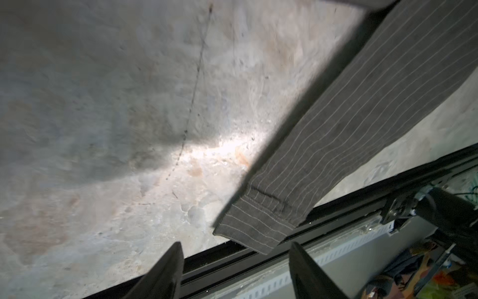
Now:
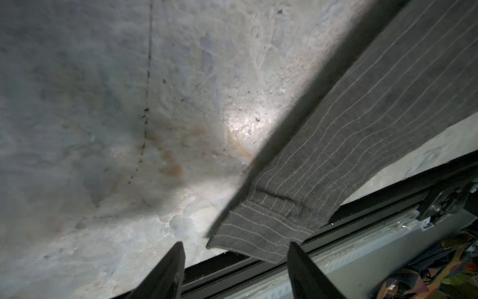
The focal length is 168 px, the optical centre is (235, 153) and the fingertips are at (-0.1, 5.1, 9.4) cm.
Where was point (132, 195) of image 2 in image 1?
[166, 188]
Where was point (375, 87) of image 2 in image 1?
[329, 120]
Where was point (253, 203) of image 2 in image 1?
[249, 198]
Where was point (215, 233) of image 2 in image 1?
[220, 222]
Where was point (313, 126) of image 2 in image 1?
[289, 144]
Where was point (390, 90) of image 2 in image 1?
[339, 122]
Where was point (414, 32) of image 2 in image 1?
[348, 88]
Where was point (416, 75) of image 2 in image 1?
[354, 113]
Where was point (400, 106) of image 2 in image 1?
[346, 132]
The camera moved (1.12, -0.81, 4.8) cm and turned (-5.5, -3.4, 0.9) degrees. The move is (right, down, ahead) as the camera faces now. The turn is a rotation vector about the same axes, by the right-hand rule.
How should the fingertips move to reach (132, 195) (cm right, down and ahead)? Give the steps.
Match in image 1: (166, 188)
Lens distortion: small
With the camera's turn undone = (166, 188) rotated by (5.5, 3.4, -0.9) degrees = (179, 172)
Disparity in x = 179 - 132 = 47 px
Pixels from centre = 179 - 235 = -56 px
Depth = (focal length · move right - pixels from centre · move ahead) / disparity = (168 · 1.12 - (-56) · 4.8) / 47 = (188.16 - (-268.8)) / 47 = 456.96 / 47 = 9.7 cm
Right of the camera = (x - centre x) · depth / focal length = (132 - 235) · 9.7 / 168 = -5.9 cm
Down from the camera = (y - centre y) · depth / focal length = (195 - 153) · 9.7 / 168 = 2.4 cm
From the fingertips = (right, down, depth) - fingertips = (-5.9, 2.4, 9.7) - (-0.1, 5.1, 9.4) = (-5.8, -2.7, 0.3) cm
Would closing now pinch that exact spot? no
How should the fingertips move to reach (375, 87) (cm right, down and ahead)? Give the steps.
Match in image 1: (329, 120)
Lens distortion: small
With the camera's turn undone = (329, 120) rotated by (5.5, 3.4, -0.9) degrees = (344, 100)
Disparity in x = 344 - 375 = -31 px
Pixels from centre = 344 - 235 = 109 px
Depth = (focal length · move right - pixels from centre · move ahead) / disparity = (168 · 1.12 - 109 · 4.8) / (-31) = (188.16 - 523.2) / (-31) = -335.04 / (-31) = 10.8 cm
Right of the camera ≈ 9.0 cm
Down from the camera ≈ -4.0 cm
From the fingertips = (right, down, depth) - fingertips = (9.0, -4.0, 10.8) - (-0.1, 5.1, 9.4) = (9.1, -9.1, 1.4) cm
Would closing now pinch that exact spot? no
